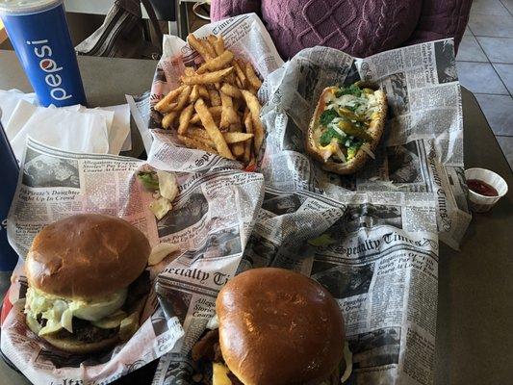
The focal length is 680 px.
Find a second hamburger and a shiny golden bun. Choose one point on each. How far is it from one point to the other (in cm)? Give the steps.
Second hamburger: pixel (87, 282), depth ≈ 58.1 cm
Shiny golden bun: pixel (87, 256), depth ≈ 58.6 cm
Difference across the image ≈ 2.2 cm
Depth difference = 58.6 - 58.1 = 0.5 cm
Straight-line distance = sqrt(difference across the image^2 + depth difference^2) = sqrt(2.2^2 + 0.5^2) = 2.3 cm
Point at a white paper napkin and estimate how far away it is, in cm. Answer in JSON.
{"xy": [64, 131], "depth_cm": 76.5}
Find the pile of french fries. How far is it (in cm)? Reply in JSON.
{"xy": [217, 104], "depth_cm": 84.5}
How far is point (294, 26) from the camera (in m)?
0.881
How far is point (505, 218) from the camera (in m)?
0.741
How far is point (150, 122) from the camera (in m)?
0.815
